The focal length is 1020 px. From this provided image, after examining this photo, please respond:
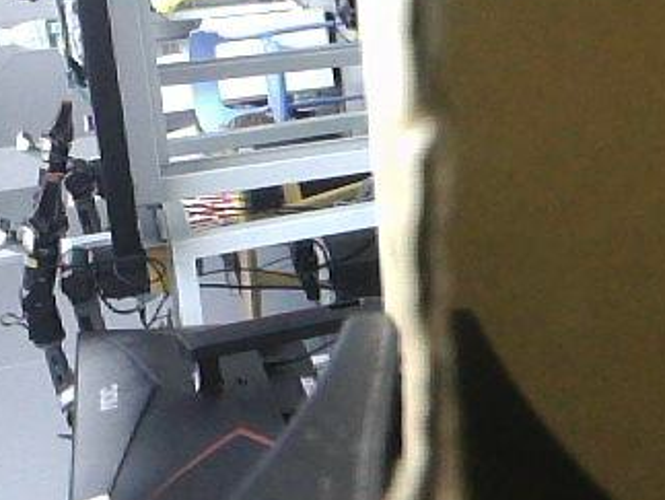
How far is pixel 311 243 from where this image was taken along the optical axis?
7.544 ft

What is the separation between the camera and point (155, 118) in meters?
1.900

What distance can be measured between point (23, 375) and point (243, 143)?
1.996 meters

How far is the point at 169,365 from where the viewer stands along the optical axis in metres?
1.640

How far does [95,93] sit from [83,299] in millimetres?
449

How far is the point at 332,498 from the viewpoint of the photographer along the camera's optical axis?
0.081 m

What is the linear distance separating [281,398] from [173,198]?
0.586 meters

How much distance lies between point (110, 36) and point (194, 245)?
0.468 meters

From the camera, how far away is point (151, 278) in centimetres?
204.9

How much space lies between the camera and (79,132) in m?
2.501

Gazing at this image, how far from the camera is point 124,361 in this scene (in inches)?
65.15

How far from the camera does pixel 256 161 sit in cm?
199.9

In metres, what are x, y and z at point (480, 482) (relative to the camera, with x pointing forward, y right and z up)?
(0.083, 0.012, -0.018)

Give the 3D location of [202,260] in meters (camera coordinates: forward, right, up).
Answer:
(2.170, -0.269, -0.019)

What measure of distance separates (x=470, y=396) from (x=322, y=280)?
2192mm

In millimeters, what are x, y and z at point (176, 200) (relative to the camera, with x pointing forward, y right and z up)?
(1983, -299, 97)

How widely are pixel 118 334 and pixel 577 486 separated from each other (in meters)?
1.713

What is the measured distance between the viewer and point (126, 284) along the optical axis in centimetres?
201.6
